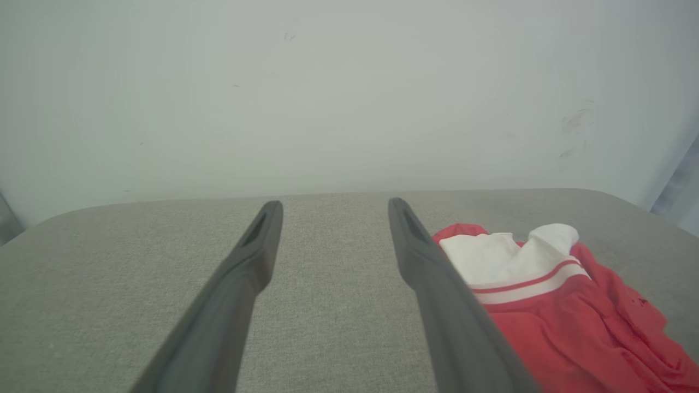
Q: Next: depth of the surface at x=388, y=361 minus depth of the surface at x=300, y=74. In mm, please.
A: roughly -320 mm
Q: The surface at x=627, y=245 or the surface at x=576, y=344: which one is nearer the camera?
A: the surface at x=576, y=344
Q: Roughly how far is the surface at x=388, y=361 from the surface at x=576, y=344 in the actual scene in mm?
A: roughly 131 mm
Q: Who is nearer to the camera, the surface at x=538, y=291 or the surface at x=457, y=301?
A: the surface at x=457, y=301
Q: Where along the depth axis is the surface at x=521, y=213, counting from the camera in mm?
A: roughly 433 mm
